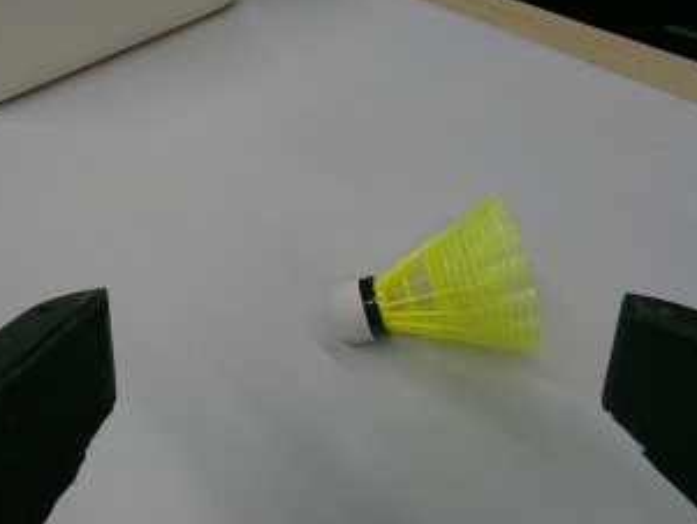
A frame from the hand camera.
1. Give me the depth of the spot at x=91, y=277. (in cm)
23.9 cm.
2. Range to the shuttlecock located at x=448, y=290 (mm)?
Maybe 191 mm.
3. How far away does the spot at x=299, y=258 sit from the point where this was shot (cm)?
Roughly 24.8 cm from the viewpoint.
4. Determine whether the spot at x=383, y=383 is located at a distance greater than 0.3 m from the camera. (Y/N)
N
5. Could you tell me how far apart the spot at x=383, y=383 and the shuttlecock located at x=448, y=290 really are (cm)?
~4.8 cm
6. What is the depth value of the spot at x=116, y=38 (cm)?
It's about 35.4 cm away.
